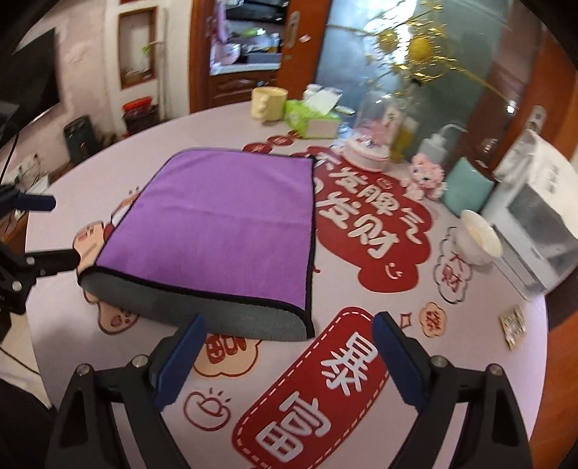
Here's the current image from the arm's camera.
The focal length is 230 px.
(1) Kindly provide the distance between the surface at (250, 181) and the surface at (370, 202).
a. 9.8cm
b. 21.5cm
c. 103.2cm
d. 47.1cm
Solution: b.
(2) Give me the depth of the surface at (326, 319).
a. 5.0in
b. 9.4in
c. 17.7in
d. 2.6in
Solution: b.
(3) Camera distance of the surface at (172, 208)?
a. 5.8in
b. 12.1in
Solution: b.
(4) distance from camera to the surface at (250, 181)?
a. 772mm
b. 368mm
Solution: b.
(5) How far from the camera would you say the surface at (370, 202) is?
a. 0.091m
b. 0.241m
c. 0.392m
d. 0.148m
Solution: c.
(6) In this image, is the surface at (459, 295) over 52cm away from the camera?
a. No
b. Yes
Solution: a.
